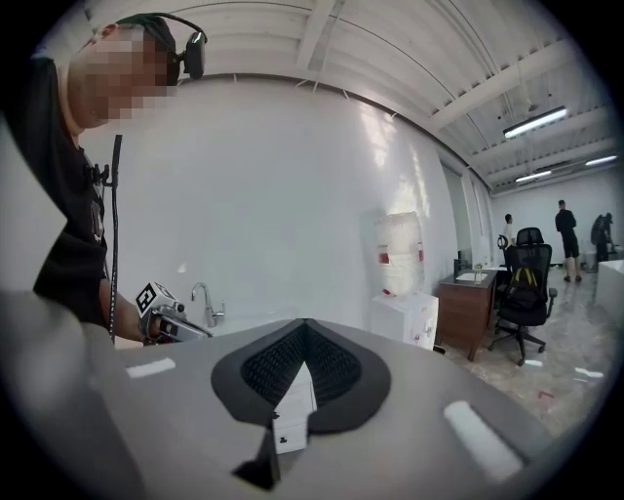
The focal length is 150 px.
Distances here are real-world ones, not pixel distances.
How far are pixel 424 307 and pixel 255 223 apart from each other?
3.499 feet

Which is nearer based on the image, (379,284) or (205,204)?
(205,204)

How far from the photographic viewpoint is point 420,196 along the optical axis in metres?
1.336

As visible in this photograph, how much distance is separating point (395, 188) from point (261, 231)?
1.243 meters

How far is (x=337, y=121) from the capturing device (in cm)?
108.9

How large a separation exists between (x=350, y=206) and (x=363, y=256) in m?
0.383

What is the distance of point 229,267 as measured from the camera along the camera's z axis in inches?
31.49

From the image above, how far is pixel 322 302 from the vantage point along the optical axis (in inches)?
37.17

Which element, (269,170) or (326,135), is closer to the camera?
(269,170)

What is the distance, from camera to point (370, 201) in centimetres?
111.3

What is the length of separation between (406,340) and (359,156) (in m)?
1.365

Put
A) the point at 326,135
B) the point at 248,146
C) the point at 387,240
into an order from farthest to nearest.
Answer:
the point at 326,135 → the point at 248,146 → the point at 387,240

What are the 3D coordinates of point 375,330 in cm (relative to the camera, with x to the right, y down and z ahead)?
(42.5, 51.9, 80.9)

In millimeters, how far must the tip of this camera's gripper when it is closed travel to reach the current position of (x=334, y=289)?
917

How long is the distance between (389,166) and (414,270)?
1085 millimetres

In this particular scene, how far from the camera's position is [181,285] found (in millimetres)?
707

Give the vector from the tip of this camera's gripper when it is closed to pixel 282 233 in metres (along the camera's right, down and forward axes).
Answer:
(-0.154, -0.141, 0.793)

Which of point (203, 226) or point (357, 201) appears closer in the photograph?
point (203, 226)

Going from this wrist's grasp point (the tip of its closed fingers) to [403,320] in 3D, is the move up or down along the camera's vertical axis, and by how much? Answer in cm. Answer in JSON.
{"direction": "down", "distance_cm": 30.2}

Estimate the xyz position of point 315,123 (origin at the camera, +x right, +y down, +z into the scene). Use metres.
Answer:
(0.060, -1.045, 1.019)

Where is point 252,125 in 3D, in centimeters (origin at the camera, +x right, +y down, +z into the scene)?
(-41.8, -91.3, 87.1)

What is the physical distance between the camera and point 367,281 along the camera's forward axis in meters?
1.054

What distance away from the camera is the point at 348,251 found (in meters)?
1.022

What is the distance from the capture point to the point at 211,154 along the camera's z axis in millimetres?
787

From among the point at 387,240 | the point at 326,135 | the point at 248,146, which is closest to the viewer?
the point at 387,240

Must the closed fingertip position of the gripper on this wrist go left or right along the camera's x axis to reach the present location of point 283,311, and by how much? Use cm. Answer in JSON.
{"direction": "left", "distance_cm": 14.9}

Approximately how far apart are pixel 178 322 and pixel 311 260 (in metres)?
0.786
